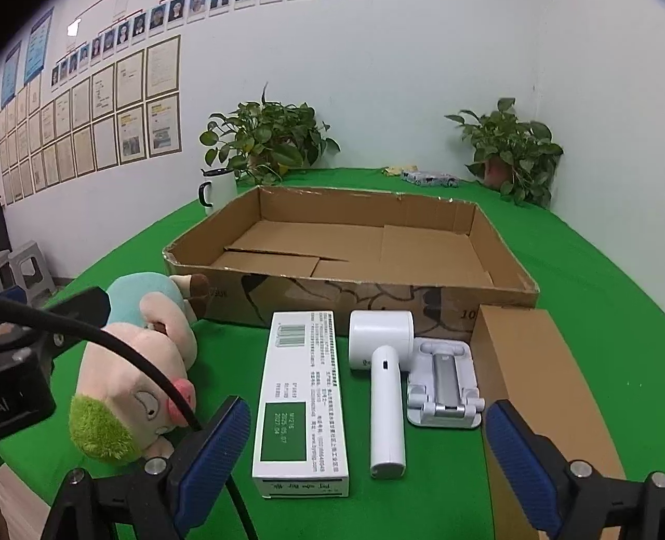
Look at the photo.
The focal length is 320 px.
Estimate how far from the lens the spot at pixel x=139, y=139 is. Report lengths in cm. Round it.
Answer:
The camera is 143 cm from the spot at pixel x=139, y=139.
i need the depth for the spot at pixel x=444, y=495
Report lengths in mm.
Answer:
Maybe 173 mm.
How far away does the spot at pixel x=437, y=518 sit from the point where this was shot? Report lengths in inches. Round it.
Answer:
6 in from the camera.
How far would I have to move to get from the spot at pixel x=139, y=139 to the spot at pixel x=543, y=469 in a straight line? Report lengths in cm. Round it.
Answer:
About 195 cm.
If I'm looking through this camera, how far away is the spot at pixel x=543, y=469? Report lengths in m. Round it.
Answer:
0.06 m, roughly.
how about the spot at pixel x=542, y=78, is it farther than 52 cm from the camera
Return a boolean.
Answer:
true
